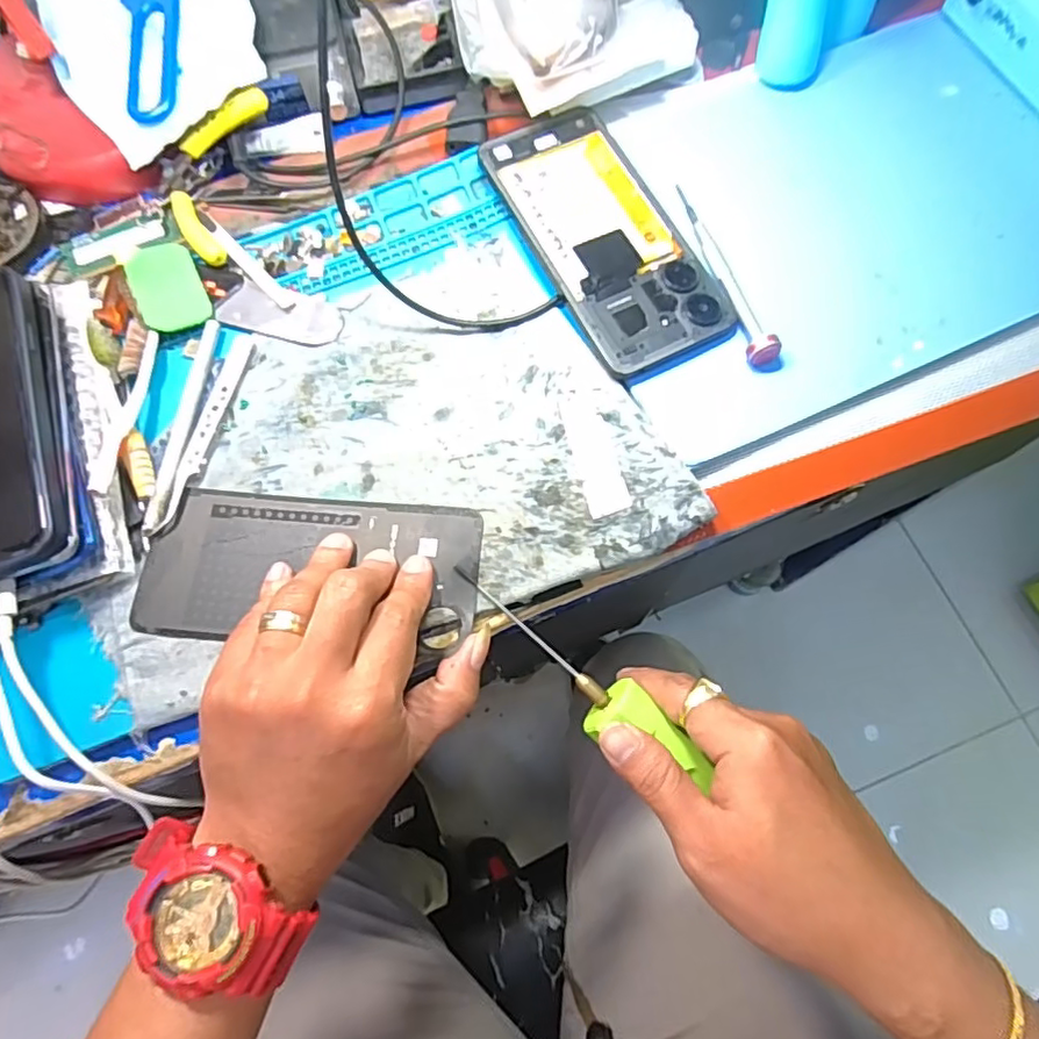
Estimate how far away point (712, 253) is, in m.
0.351
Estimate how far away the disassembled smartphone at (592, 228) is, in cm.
36.6
